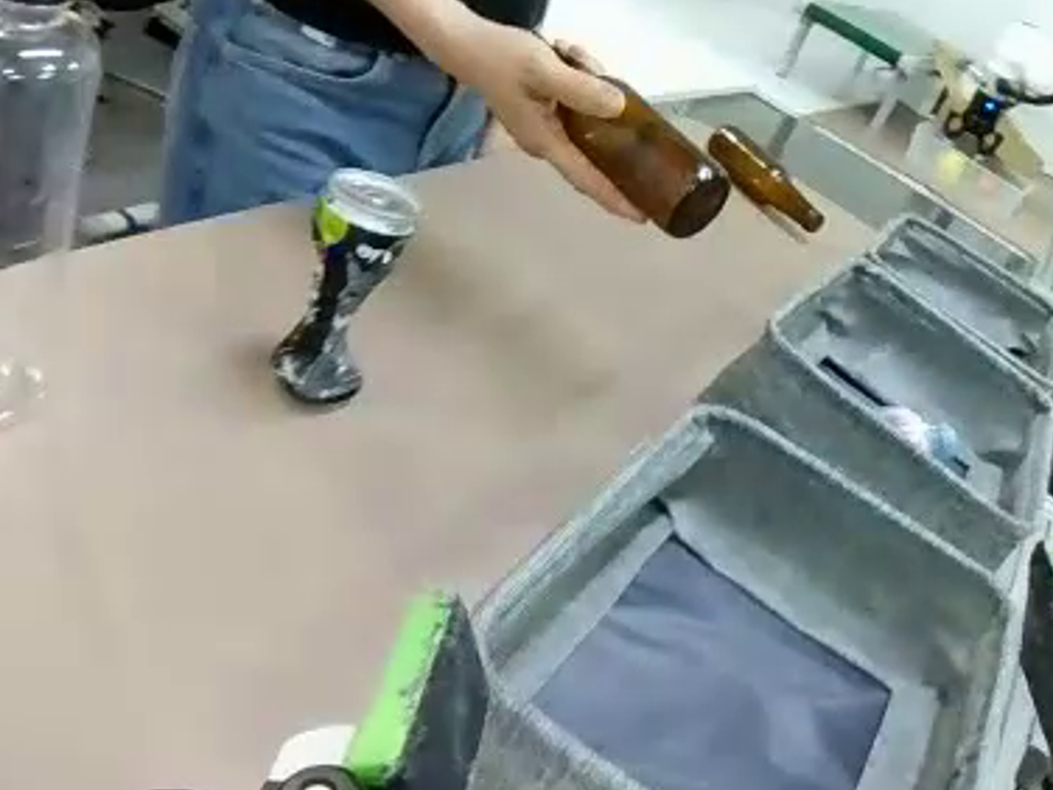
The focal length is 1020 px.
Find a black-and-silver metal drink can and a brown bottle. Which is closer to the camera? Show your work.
Black-and-silver metal drink can: pixel (365, 217), depth ≈ 51.2 cm
Brown bottle: pixel (788, 203), depth ≈ 113.3 cm
Depths: 51.2 < 113.3
Answer: black-and-silver metal drink can
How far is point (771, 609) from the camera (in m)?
0.57
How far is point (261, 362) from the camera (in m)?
0.58
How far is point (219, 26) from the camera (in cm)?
82.5
